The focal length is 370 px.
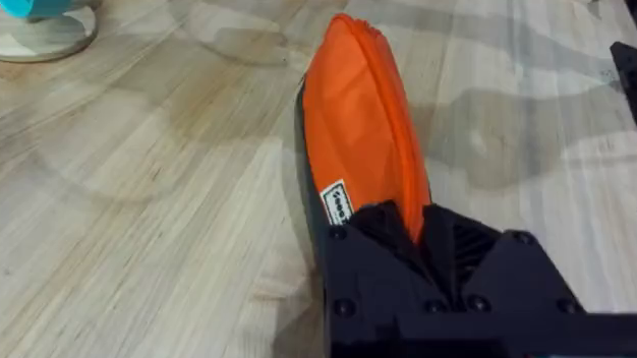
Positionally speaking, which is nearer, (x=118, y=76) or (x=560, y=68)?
(x=118, y=76)

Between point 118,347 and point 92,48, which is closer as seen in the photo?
point 118,347

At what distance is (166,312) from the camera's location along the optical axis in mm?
215

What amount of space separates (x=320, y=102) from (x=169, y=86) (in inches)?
5.74

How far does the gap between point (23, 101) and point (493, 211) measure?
38.6 cm

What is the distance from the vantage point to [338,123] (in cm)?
24.0

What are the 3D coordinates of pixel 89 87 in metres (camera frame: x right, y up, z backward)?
(-0.188, 0.075, -0.303)

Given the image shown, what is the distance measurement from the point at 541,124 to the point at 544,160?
0.057 meters

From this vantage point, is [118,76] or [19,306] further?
[118,76]

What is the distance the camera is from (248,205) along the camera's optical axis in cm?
27.0

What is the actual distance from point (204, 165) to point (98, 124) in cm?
8.8

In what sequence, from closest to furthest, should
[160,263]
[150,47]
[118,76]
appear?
1. [160,263]
2. [118,76]
3. [150,47]

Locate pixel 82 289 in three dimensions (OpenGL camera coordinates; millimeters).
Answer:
(-137, -64, -213)

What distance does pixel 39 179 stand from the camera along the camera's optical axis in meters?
0.247

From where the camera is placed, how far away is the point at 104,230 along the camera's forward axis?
236 millimetres

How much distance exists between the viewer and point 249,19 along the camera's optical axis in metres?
0.409

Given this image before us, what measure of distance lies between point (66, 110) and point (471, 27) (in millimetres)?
487

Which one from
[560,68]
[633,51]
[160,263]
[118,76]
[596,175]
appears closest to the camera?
[160,263]

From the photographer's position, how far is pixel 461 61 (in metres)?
0.452

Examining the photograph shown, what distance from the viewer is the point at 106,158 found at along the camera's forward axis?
0.268 m

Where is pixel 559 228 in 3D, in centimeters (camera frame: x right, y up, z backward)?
(20.9, -4.3, -32.2)

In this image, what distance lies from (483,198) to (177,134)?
26.3 cm

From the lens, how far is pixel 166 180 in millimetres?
267
